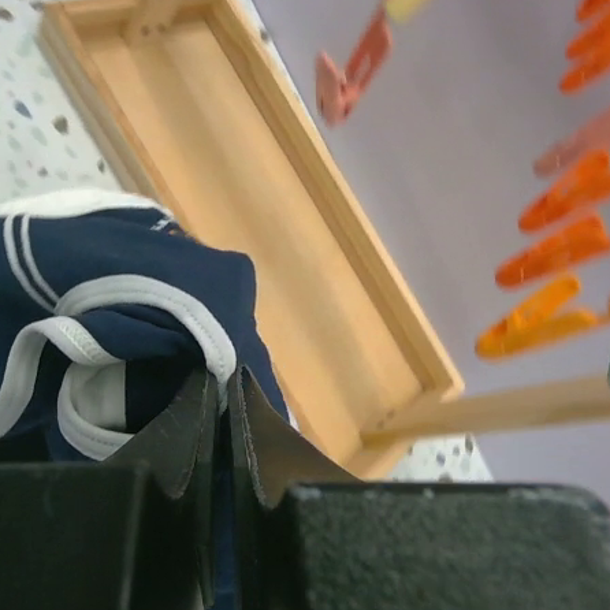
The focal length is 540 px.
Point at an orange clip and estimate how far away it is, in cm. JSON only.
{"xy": [535, 323], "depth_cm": 26.6}
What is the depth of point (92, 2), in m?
0.533
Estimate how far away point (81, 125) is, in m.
0.548
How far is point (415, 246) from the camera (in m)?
0.664
